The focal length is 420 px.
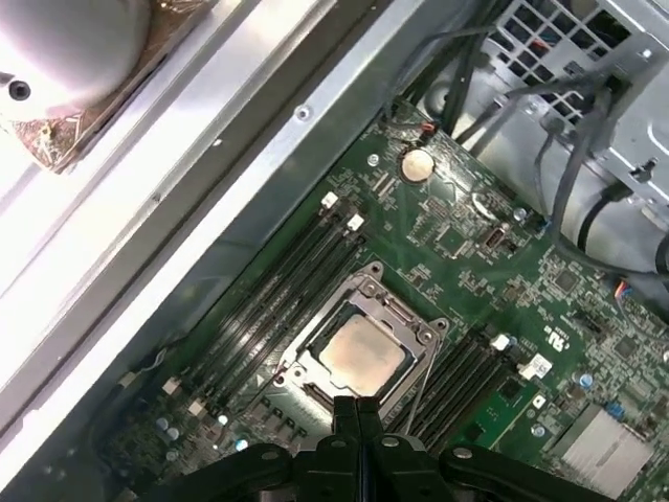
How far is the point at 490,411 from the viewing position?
0.249 meters

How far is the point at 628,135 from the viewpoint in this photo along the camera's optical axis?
0.188 meters

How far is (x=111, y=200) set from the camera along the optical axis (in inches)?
11.35

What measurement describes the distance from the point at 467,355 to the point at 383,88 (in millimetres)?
170

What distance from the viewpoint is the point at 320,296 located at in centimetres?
26.4

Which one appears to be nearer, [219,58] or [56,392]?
[56,392]

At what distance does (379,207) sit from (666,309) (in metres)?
0.208

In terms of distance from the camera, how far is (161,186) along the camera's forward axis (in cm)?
29.1

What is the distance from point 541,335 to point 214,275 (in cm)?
20.8

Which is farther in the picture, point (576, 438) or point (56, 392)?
point (576, 438)

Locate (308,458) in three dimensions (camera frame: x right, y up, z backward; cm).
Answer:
(-0.7, -5.3, -10.5)

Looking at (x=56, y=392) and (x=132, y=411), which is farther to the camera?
(x=132, y=411)

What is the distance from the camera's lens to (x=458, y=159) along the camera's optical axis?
0.269 meters

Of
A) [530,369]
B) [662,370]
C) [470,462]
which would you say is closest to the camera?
[470,462]

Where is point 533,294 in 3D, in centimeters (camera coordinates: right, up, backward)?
(12.9, -2.8, -26.8)

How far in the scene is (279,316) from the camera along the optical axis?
0.862ft

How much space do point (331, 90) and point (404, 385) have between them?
7.89 inches

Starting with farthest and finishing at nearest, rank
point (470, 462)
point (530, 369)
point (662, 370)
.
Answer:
point (662, 370) → point (530, 369) → point (470, 462)

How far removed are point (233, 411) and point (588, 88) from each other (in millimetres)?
282

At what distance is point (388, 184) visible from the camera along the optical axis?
267mm

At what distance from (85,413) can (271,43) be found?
0.834 ft

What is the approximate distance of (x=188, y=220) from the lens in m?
0.116

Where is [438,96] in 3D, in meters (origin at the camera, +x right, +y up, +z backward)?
(0.071, 0.105, -0.284)
